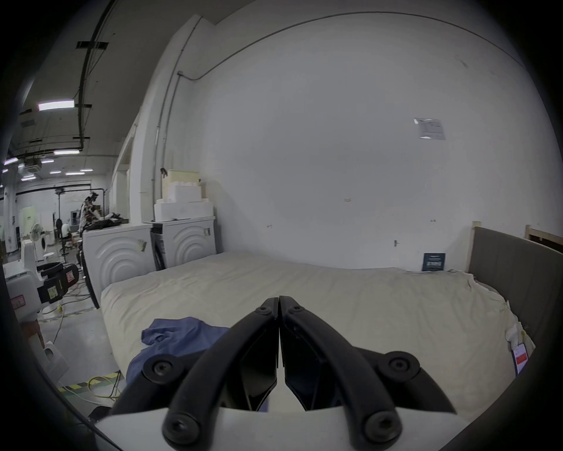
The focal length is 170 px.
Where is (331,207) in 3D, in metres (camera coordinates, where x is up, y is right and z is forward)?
(0.128, 0.344, 1.127)

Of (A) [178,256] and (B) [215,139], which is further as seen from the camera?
(B) [215,139]

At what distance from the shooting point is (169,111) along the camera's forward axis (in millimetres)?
1614

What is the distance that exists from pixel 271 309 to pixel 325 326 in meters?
0.033

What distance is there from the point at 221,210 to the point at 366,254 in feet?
4.647

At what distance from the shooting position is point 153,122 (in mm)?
1464

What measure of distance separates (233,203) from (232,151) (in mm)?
533

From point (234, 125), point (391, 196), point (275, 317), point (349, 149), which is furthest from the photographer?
point (234, 125)

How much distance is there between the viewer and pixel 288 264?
1177 millimetres

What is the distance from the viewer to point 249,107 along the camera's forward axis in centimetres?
136.5

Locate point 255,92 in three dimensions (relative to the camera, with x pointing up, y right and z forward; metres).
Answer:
(1.339, -0.265, 1.313)

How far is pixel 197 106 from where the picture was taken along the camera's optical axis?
5.893 ft

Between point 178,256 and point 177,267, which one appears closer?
point 177,267

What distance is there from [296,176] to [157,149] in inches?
73.03

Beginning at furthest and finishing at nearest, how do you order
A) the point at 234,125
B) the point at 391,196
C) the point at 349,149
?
the point at 234,125 → the point at 349,149 → the point at 391,196

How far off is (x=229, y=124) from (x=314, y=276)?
167.6 cm

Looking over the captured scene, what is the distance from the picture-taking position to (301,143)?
1.172 meters

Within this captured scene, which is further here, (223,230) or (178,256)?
(223,230)

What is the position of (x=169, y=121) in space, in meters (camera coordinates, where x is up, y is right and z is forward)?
(1.446, -1.557, 1.666)

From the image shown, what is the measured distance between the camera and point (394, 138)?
844 mm

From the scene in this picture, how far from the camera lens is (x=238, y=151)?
1476 mm

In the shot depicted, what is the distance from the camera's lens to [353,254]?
3.532ft

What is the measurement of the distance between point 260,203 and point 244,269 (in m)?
0.588
